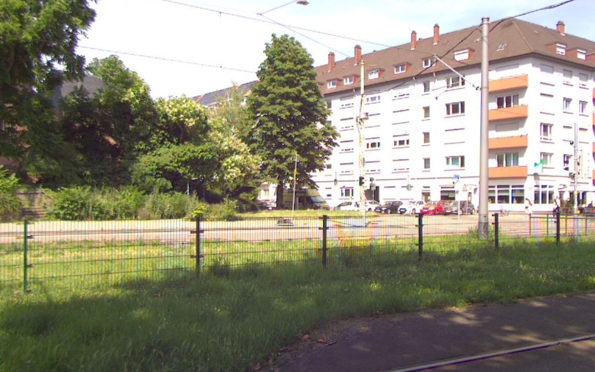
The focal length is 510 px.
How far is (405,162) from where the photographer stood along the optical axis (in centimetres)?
6139

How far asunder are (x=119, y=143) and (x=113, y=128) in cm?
116

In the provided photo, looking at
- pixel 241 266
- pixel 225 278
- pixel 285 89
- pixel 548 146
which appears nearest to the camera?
pixel 225 278

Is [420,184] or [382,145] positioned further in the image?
[382,145]

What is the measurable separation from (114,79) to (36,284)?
30.9 meters

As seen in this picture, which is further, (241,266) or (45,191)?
(45,191)

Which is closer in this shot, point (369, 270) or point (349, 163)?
point (369, 270)

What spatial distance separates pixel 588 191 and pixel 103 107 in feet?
167

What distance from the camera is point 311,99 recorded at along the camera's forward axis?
4771cm

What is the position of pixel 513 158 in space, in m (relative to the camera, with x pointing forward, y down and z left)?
(52.99, -2.68, -22.09)

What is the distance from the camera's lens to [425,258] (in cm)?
1040

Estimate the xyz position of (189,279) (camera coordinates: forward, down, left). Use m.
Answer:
(8.25, 1.47, 1.77)

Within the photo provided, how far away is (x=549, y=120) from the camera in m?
53.5

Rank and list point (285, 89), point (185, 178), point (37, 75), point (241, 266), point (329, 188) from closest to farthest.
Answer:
1. point (241, 266)
2. point (37, 75)
3. point (185, 178)
4. point (285, 89)
5. point (329, 188)

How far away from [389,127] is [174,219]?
39.6 m

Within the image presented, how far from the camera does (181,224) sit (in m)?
26.3

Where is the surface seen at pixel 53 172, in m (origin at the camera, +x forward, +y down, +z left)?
(33.15, -0.87, 16.17)

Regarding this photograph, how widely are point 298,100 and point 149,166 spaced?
52.9ft

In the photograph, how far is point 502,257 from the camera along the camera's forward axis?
11585 mm

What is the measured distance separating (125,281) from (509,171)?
164 feet

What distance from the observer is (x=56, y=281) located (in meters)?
7.79

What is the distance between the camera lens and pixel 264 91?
4826 centimetres

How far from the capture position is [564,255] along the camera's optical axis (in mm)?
11798
